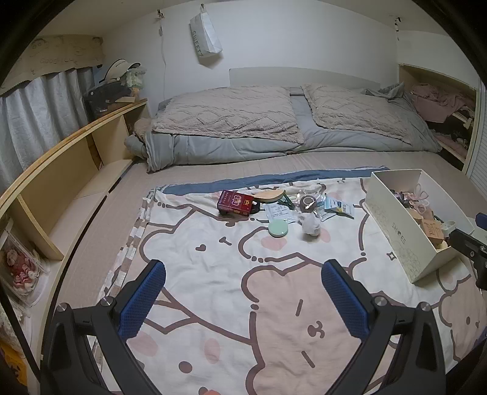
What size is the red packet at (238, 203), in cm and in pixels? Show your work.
Actual size ≈ 8.7 cm
Edges: (219, 199), (251, 206)
Size in the image = √((251 - 219)² + (206 - 199)²) = 33 px
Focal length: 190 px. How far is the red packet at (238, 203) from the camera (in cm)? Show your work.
Distance from the camera = focal length × actual size / size in the image = 190 × 8.7 / 33 = 50.1 cm
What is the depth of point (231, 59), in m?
0.857
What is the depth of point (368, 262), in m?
0.339
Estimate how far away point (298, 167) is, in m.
0.712
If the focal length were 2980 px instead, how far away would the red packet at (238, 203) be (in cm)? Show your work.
Distance from the camera = focal length × actual size / size in the image = 2980 × 8.7 / 33 = 785.6 cm
